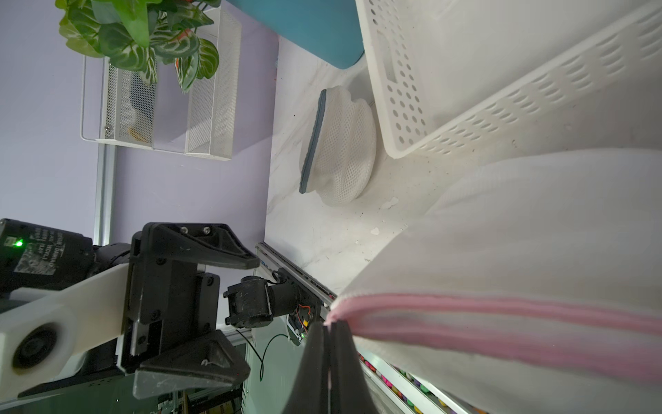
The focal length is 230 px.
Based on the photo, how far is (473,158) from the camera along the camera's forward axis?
246 millimetres

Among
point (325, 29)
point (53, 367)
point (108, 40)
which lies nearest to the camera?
point (53, 367)

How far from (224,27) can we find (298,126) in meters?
0.265

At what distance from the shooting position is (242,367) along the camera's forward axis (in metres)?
0.180

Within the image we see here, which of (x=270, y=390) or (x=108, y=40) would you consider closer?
(x=108, y=40)

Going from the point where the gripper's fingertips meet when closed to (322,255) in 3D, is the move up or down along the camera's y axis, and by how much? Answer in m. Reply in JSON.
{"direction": "down", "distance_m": 0.050}

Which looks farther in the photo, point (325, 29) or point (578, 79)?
point (325, 29)

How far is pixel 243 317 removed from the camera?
0.441 m

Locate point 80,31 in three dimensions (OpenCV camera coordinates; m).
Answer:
(-0.258, -0.166, 0.242)

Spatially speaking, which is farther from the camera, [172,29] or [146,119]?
[146,119]

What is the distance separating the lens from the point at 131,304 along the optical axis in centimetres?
17.5

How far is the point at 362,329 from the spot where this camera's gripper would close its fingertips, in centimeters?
2.0

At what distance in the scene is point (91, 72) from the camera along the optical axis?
1.736 ft

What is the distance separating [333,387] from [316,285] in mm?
440

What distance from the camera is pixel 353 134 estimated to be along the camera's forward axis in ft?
1.054

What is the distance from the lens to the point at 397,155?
0.226 m

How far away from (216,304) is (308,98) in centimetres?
46.8

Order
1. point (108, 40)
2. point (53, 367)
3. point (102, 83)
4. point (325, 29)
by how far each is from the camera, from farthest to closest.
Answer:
point (102, 83) → point (325, 29) → point (108, 40) → point (53, 367)

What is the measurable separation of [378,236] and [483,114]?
211 millimetres

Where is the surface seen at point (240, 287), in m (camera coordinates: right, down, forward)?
(-0.172, 0.159, 0.462)

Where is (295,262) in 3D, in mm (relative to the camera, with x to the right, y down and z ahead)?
(-78, 138, 570)

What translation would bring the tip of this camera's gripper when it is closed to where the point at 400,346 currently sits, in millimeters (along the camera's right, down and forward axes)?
(33, 11, 11)

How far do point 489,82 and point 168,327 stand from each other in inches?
14.19

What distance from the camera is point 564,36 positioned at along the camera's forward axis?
7.48 inches

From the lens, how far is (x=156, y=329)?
18.3cm

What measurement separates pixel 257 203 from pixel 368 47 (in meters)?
0.619

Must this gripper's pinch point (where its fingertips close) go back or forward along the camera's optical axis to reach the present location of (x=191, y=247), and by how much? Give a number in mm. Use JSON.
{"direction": "forward", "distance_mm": 76}
